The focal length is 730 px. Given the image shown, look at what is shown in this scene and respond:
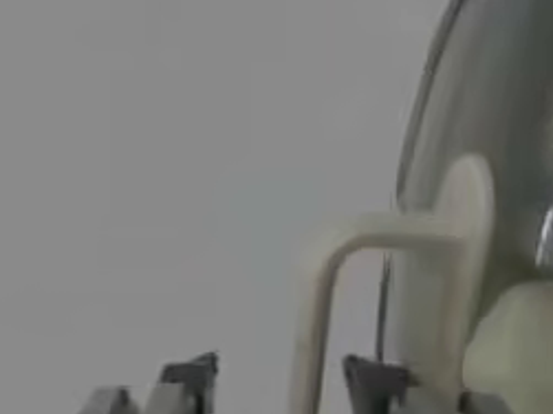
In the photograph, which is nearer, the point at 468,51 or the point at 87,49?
the point at 468,51

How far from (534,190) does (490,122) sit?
0.037 meters

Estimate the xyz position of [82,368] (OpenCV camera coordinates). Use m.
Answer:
(-0.135, 0.112, 0.500)

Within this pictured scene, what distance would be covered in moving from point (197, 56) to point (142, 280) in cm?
15.5

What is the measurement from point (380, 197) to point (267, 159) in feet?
0.268

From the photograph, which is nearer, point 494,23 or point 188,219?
point 494,23

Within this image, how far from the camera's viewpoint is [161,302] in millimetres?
497

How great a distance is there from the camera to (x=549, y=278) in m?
0.307

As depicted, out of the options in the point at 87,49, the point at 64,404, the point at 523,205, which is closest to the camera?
the point at 523,205

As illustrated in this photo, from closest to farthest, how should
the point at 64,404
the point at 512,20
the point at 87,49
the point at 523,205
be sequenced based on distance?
the point at 512,20, the point at 523,205, the point at 87,49, the point at 64,404

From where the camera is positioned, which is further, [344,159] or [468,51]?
[344,159]

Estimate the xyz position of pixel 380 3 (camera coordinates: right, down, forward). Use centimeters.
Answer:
(6.7, -13.3, 47.3)

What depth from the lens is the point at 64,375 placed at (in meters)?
0.500

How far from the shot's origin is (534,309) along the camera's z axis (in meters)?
0.289

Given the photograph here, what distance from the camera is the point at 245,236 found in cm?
49.3

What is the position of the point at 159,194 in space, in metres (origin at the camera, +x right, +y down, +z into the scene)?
(-0.078, -0.008, 0.482)

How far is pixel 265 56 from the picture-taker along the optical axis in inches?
18.57

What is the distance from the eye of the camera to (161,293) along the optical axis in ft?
1.626

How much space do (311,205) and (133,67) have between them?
14.9 centimetres

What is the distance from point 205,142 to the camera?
47.8cm

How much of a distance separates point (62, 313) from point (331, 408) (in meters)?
0.202

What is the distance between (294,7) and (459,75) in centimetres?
21.0

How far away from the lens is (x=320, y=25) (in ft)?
1.546
